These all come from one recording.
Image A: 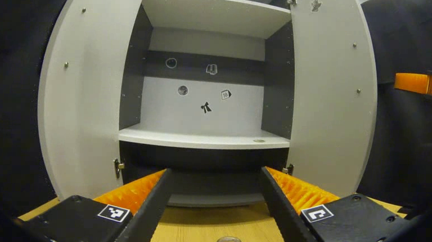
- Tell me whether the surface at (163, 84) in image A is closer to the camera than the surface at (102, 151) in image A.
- No.
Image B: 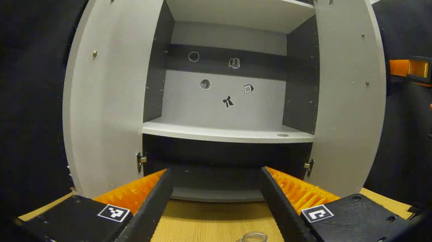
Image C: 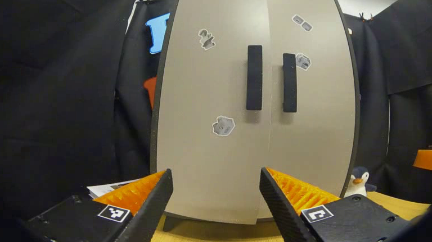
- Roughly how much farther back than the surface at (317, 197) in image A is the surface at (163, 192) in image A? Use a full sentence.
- Compared with the surface at (317, 197) in image A, the surface at (163, 192) in image A is farther from the lens by 0.033m.
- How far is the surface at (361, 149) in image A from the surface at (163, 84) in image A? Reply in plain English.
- Straight-line distance, the surface at (361, 149) in image A to the surface at (163, 84) in image A: 0.627m.
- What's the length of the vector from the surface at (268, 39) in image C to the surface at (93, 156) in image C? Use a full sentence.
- Taking depth into account, the surface at (268, 39) in image C and the surface at (93, 156) in image C are 0.666m apart.
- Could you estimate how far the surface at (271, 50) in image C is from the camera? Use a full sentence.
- The range from the camera to the surface at (271, 50) in image C is 0.252m.
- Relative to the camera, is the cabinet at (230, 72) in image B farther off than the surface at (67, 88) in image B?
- Yes.
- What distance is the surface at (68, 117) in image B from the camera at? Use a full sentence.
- Along the camera's viewing axis, the surface at (68, 117) in image B is 0.145m out.
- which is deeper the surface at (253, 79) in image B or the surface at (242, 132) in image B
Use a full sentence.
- As for the surface at (253, 79) in image B and the surface at (242, 132) in image B, the farther away is the surface at (253, 79) in image B.
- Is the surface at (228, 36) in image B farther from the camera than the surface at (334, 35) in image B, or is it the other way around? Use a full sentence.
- Between the surface at (334, 35) in image B and the surface at (228, 36) in image B, the one that lies farther from the camera is the surface at (228, 36) in image B.
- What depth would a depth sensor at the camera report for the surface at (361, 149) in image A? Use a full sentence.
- The distance from the camera to the surface at (361, 149) in image A comes out to 0.225m.
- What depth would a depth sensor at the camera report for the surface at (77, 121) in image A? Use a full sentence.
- The surface at (77, 121) in image A sits 0.206m from the camera.
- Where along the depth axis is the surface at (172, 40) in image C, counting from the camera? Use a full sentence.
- Relative to the camera, the surface at (172, 40) in image C sits at a depth of 0.278m.
